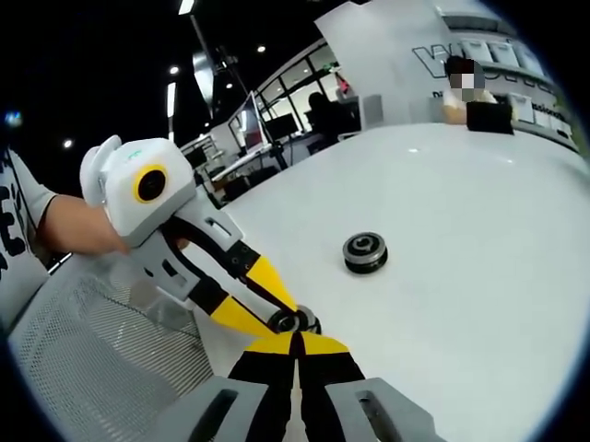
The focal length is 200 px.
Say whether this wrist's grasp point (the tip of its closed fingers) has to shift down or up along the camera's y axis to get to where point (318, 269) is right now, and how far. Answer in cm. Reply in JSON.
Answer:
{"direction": "up", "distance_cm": 2.6}

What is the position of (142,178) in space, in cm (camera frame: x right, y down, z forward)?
(-9.8, -3.7, 9.1)

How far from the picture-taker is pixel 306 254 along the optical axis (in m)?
0.234

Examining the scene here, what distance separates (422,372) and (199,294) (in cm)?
15.7

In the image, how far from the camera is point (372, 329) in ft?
0.408

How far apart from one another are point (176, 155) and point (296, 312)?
148 millimetres

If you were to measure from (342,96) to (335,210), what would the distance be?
8.133ft

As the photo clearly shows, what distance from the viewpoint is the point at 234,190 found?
3.286m

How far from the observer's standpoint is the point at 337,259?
0.674ft

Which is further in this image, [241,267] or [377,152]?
[377,152]

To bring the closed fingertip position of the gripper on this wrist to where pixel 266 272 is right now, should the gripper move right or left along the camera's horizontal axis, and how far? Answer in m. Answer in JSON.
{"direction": "left", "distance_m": 0.026}

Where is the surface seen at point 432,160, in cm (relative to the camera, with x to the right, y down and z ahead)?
(29.8, -16.5, 32.8)

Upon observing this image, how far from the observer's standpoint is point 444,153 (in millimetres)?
338

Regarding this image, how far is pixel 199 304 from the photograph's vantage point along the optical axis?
117 millimetres

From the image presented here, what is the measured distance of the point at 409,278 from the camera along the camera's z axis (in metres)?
0.145

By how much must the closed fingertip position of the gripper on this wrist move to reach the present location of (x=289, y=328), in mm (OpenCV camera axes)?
(-9, 6, 7)

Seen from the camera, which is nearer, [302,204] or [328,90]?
[302,204]

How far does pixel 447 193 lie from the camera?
21.6 centimetres

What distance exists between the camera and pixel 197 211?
146 mm

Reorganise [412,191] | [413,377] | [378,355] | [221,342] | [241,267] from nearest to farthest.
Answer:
[413,377]
[378,355]
[241,267]
[221,342]
[412,191]

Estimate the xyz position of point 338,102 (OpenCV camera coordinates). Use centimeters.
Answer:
(52.8, -166.6, 198.5)

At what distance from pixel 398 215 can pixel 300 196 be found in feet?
0.753

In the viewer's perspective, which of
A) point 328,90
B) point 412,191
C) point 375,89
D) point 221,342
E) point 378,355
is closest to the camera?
point 378,355

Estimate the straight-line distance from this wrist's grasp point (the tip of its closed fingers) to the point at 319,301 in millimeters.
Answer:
46

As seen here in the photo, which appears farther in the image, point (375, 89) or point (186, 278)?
point (375, 89)

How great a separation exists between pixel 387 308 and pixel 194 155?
3.539 metres

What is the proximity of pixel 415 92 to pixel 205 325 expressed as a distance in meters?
2.653
